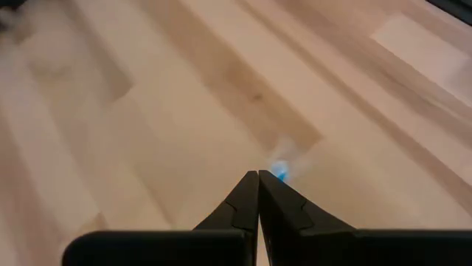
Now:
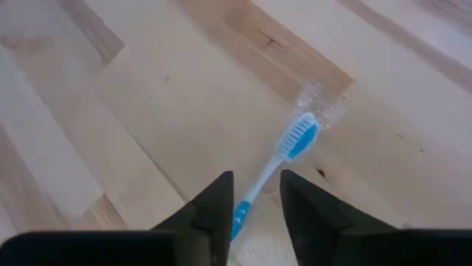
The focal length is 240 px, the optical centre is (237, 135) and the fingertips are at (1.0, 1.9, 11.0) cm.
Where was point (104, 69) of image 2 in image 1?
[113, 103]
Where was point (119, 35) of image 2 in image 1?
[131, 75]
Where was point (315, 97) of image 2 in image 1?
[289, 148]
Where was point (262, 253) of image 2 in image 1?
out of view
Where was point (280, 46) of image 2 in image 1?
[266, 102]
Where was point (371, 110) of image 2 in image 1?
[334, 164]
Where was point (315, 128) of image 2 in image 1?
[285, 174]
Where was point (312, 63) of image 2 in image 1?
[290, 120]
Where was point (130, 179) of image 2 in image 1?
[125, 201]
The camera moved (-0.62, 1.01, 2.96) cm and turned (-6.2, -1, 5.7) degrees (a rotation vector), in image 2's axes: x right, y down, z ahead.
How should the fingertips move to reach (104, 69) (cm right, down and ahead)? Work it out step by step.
In image 1: (113, 103)
Lens distortion: small
With the camera's turn undone = (113, 103) rotated by (6.2, 1, -5.7) degrees = (112, 89)
Parallax in y = 89 - 69 = 20 px
Pixels from centre = 89 - 135 = -46 px
Depth = (focal length * move down - pixels from centre * move ahead) / parallax = (240 * 1.01 - (-46) * 2.96) / 20 = (242.4 - (-136.16)) / 20 = 378.56 / 20 = 18.9 cm
Right of the camera = (x - centre x) * depth / focal length = (104 - 237) * 18.9 / 240 = -10.5 cm
Down from the camera = (y - centre y) * depth / focal length = (69 - 135) * 18.9 / 240 = -5.2 cm
Offset = (right, down, depth) - fingertips = (-10.5, -5.2, 18.9) - (1.0, 1.9, 11.0) = (-11.5, -7.1, 7.9) cm
If I closed now, would that point be between the fingertips? no
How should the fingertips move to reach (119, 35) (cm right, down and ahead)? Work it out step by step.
In image 1: (131, 75)
Lens distortion: small
With the camera's turn undone = (131, 75) rotated by (6.2, 1, -5.7) degrees = (126, 58)
Parallax in y = 58 - 35 = 23 px
Pixels from centre = 58 - 135 = -77 px
Depth = (focal length * move down - pixels from centre * move ahead) / parallax = (240 * 1.01 - (-77) * 2.96) / 23 = (242.4 - (-227.92)) / 23 = 470.32 / 23 = 20.4 cm
Right of the camera = (x - centre x) * depth / focal length = (119 - 237) * 20.4 / 240 = -10.0 cm
Down from the camera = (y - centre y) * depth / focal length = (35 - 135) * 20.4 / 240 = -8.5 cm
Offset = (right, down, depth) - fingertips = (-10.0, -8.5, 20.4) - (1.0, 1.9, 11.0) = (-11.0, -10.4, 9.4) cm
If I closed now, would that point be between the fingertips? no
